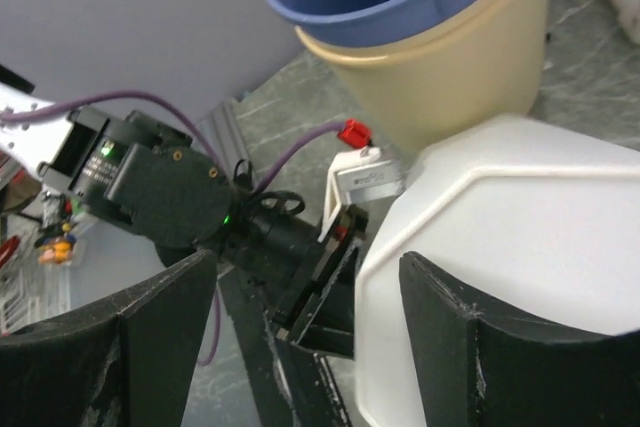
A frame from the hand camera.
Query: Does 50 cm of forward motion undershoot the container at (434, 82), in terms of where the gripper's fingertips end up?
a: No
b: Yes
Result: a
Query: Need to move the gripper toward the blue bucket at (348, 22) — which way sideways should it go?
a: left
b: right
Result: b
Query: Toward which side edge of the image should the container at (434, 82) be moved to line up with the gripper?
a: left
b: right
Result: a
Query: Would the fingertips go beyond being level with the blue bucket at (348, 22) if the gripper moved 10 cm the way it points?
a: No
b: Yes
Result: a
